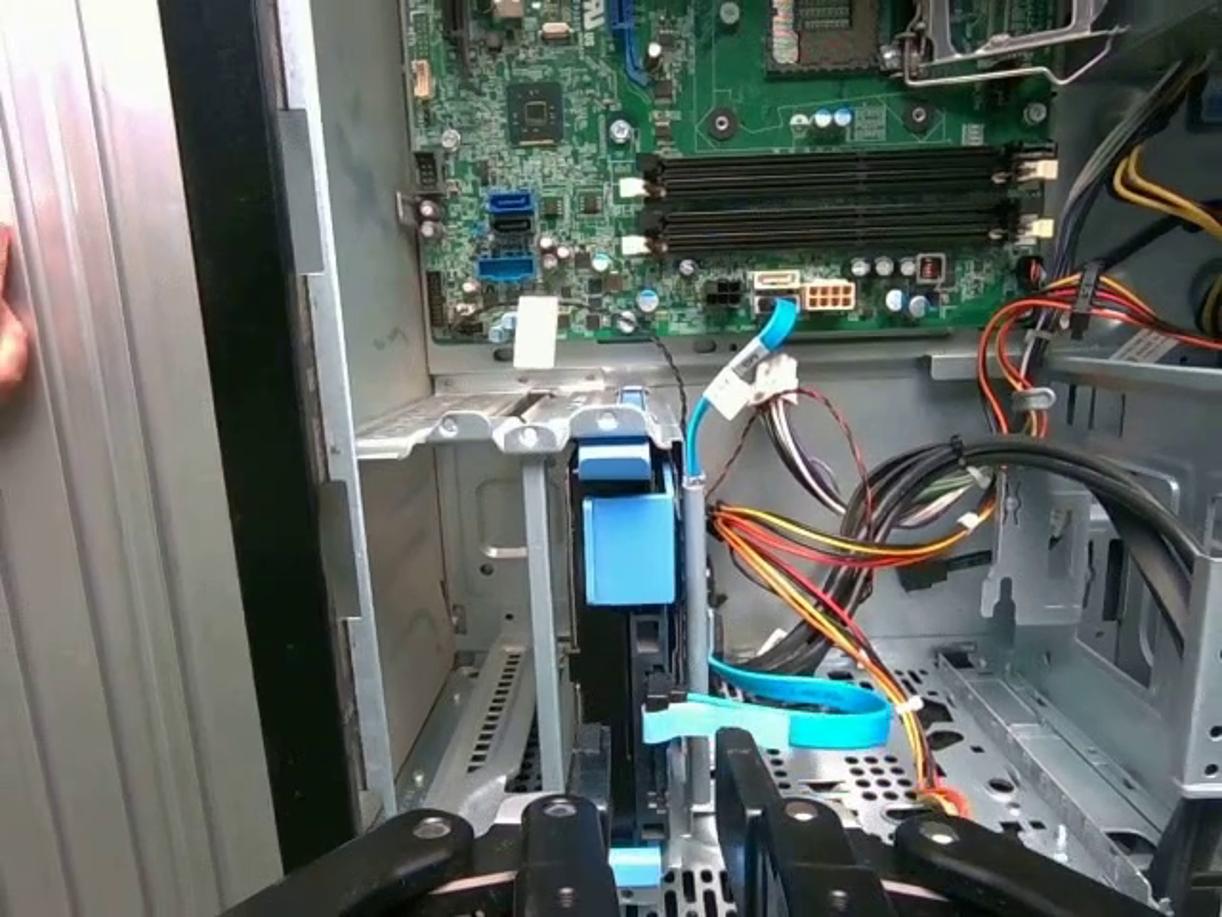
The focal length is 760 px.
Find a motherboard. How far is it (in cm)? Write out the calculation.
Position in the image: (766, 190)
Endpoints: (417, 170), (1054, 170)
Span in the image = 1054 - 417 = 637 px
Real span ~ 23.6 cm
Depth = focal length * real span / span in the image = 760 * 23.6 / 637 = 28.2 cm
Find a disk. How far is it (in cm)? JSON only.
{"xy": [629, 545], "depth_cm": 17.7}
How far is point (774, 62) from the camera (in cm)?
28.3
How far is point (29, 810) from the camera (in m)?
0.377
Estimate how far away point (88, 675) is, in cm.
36.3
